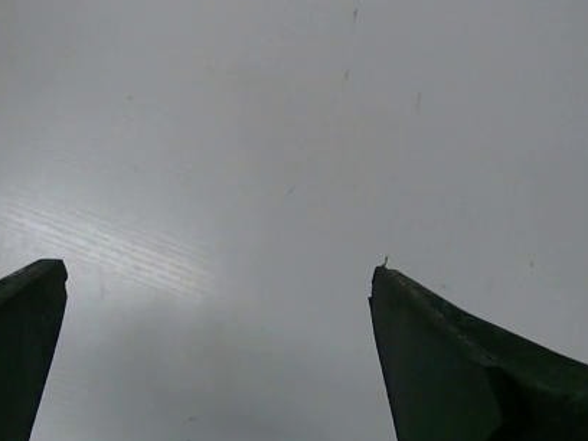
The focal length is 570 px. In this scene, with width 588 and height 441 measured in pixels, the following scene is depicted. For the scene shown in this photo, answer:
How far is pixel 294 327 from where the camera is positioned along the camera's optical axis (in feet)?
1.389

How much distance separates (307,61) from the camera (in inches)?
18.06

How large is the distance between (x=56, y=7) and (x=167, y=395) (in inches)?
11.94

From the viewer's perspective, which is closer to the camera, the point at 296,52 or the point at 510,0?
the point at 296,52

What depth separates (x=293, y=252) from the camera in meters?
0.432

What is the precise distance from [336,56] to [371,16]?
4.9 centimetres

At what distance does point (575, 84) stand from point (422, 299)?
47.3cm

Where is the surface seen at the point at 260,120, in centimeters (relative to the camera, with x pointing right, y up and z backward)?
(-2.7, 7.8, -44.1)

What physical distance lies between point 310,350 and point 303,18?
26.5cm

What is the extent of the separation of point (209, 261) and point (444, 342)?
0.329 meters

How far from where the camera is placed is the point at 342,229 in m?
0.444

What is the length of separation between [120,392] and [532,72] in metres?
0.427

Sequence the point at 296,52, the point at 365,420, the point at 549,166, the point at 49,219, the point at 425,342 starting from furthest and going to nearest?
the point at 549,166, the point at 296,52, the point at 365,420, the point at 49,219, the point at 425,342

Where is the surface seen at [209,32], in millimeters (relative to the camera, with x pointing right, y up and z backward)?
(-67, 149, -443)

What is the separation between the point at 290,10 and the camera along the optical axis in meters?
0.462

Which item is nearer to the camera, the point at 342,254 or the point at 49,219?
the point at 49,219

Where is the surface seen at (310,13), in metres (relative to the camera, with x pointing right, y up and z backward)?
(0.013, 0.170, -0.466)

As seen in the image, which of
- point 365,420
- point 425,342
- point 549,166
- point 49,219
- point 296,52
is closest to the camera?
point 425,342

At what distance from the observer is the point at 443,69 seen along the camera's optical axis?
0.486 m

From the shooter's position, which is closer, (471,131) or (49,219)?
(49,219)

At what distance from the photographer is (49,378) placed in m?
0.378

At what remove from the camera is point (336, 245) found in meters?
0.441

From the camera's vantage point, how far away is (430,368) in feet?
0.345
